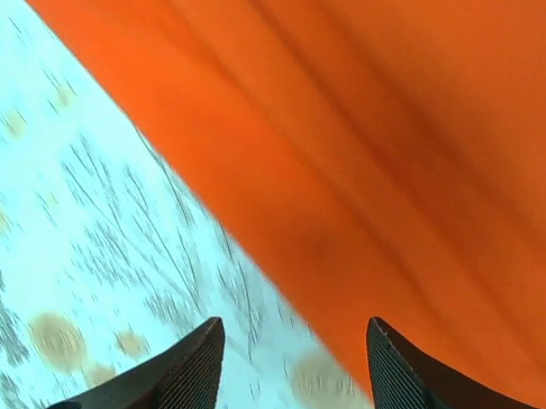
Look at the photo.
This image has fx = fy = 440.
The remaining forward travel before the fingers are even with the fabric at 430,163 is 70 mm.
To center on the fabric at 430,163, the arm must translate right.
